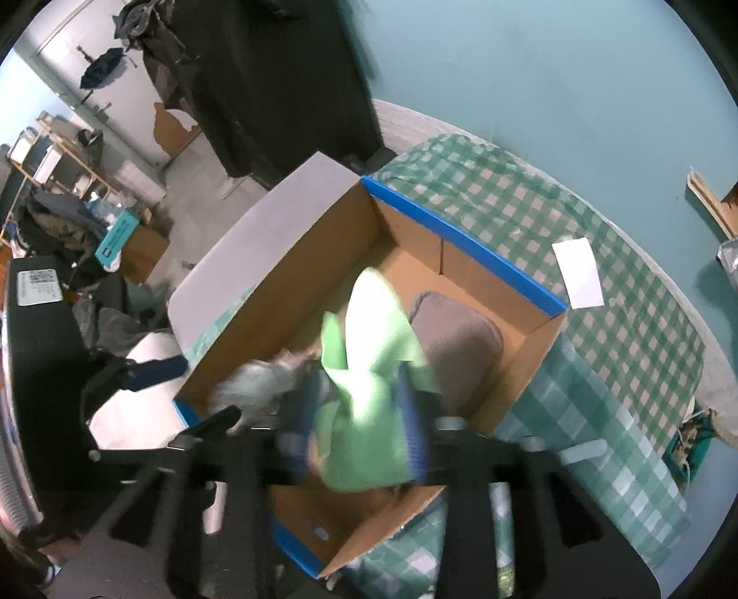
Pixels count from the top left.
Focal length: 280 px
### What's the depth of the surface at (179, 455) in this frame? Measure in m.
I'd estimate 0.062 m.

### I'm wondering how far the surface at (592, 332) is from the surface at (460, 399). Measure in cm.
Roughly 54.3 cm.

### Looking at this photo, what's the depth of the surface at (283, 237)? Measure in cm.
It's 40.0 cm away.

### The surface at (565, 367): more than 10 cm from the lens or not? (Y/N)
Y.

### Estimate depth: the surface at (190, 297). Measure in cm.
About 41.0 cm.

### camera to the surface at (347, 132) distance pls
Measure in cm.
Maybe 92.4 cm.

